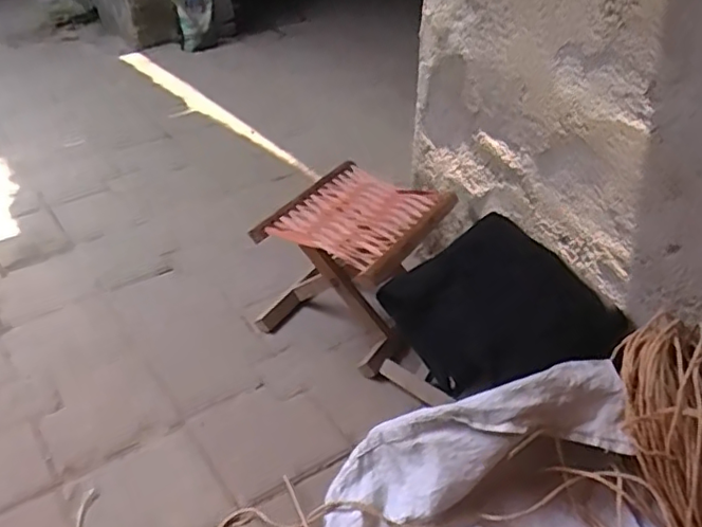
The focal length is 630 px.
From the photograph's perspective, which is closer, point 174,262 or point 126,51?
point 174,262

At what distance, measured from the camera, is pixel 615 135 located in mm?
942

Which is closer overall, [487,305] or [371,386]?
[487,305]

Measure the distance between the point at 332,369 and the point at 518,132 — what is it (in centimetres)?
53.7

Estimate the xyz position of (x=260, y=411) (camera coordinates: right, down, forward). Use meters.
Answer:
(-0.155, 0.253, 1.071)

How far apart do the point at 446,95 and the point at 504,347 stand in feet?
1.758

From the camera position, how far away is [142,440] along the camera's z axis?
100.9 cm

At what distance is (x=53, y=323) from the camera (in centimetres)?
125.5

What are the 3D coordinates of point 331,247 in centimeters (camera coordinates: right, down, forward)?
(-3.4, -2.8, 108.6)

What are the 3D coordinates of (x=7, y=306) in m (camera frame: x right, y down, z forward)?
(-0.685, 0.086, 1.245)

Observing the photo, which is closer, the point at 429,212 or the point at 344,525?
the point at 344,525

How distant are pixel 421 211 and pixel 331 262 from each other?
0.640 feet

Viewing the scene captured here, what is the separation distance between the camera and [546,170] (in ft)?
3.538

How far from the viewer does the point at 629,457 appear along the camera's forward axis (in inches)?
34.80

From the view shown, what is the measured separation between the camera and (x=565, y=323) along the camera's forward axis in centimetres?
94.9

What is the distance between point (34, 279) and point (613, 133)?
117.8 centimetres

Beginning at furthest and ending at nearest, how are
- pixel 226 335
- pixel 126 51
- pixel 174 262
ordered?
1. pixel 126 51
2. pixel 174 262
3. pixel 226 335

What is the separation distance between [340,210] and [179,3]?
193.0 cm

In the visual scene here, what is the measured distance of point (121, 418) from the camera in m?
1.041

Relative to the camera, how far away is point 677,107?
0.842 meters

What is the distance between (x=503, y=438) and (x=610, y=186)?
1.400ft

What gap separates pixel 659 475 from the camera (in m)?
0.834

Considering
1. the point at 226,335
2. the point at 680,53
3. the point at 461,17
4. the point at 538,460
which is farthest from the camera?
the point at 226,335
